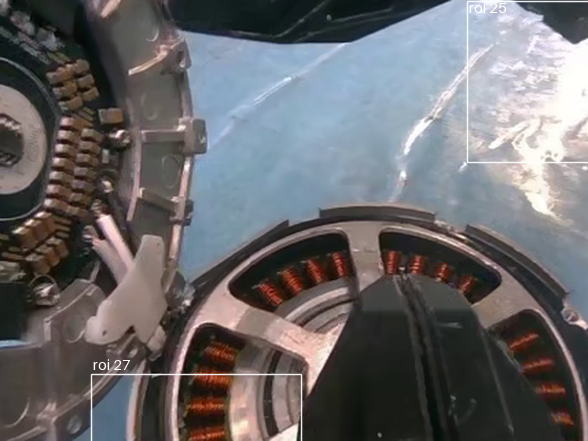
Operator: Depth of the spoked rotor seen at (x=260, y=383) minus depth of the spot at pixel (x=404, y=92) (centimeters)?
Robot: -11.7
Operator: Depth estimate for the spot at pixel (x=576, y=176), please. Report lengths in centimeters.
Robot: 19.4
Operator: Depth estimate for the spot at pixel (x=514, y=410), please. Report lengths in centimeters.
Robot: 6.2
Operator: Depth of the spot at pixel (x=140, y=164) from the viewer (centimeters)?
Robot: 9.9
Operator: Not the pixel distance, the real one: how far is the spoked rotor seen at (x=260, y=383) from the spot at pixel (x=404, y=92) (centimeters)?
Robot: 15.6
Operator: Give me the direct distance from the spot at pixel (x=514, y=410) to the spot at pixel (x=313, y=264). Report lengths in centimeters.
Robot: 6.8
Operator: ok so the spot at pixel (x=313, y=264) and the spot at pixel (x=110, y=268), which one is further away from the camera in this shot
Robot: spot at pixel (x=313, y=264)
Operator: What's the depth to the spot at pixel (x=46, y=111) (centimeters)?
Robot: 9.3
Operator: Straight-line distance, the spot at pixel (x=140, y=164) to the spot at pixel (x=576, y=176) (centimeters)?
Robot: 16.3
